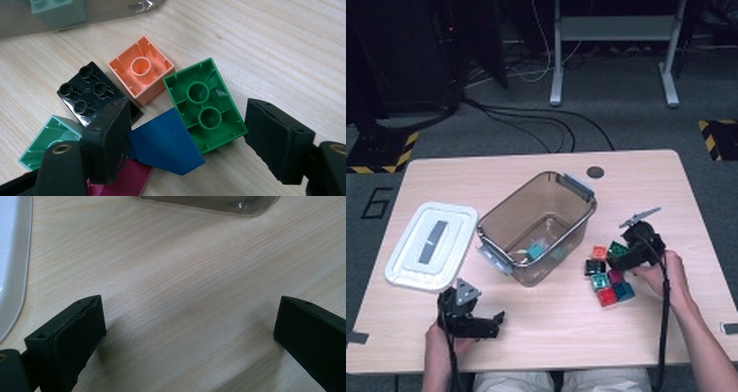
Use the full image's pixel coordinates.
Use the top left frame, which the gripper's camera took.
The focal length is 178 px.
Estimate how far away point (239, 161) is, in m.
0.114
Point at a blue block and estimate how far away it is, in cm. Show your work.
Location: (165, 143)
Endpoints: (142, 162), (188, 135)
Size in the image = √((188 - 142)² + (162 - 135)²) = 53 px
Real size ≈ 2.8 cm
Distance = focal length × real size / size in the image = 178 × 2.8 / 53 = 9.4 cm
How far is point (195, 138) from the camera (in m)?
0.107
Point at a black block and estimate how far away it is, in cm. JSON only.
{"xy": [87, 92], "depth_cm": 11.4}
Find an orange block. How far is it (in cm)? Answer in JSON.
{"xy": [140, 70], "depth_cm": 12.2}
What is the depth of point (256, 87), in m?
0.127
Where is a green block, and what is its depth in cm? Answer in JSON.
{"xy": [203, 106], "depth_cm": 11.1}
